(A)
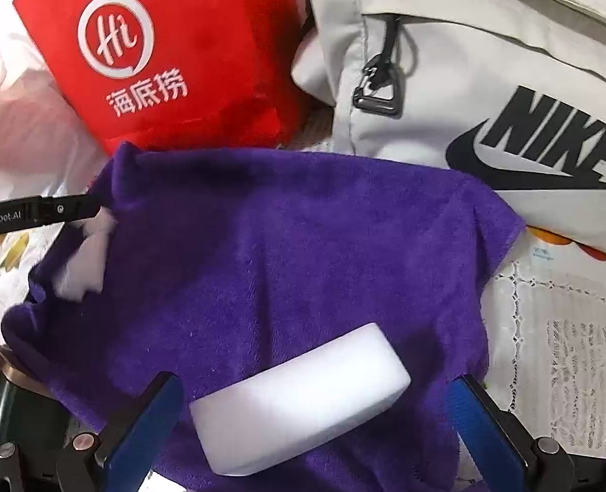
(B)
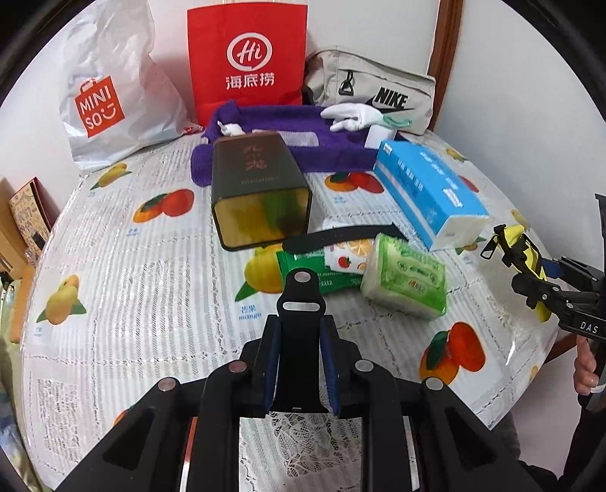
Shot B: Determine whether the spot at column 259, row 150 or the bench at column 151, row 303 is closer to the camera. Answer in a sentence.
It looks like the bench at column 151, row 303 is nearer.
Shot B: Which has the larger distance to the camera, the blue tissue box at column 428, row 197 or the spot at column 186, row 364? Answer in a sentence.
The more distant is the blue tissue box at column 428, row 197.
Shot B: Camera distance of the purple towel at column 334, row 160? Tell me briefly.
Looks like 28.7 centimeters.
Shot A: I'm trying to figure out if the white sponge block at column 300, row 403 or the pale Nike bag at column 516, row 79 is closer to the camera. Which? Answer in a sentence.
Pretty sure it's the white sponge block.
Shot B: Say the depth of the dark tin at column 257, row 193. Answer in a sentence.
I'd estimate 16.7 centimeters.
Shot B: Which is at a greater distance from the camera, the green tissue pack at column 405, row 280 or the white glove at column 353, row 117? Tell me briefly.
The white glove, by depth.
